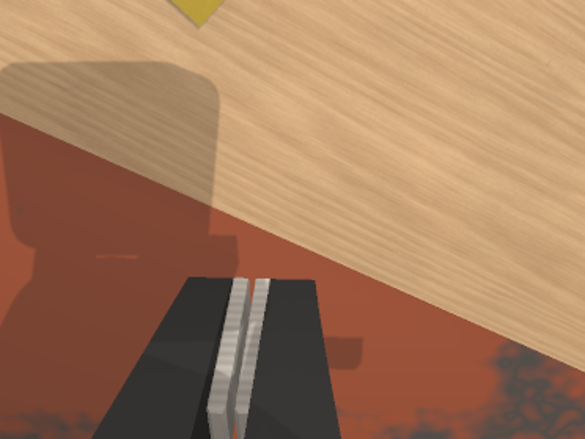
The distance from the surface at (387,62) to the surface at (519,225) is 5.6 cm.
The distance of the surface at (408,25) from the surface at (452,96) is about 1.9 cm.
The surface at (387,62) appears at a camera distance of 13.4 cm.
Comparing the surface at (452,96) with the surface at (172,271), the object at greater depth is the surface at (172,271).
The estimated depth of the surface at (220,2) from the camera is 12.7 cm.
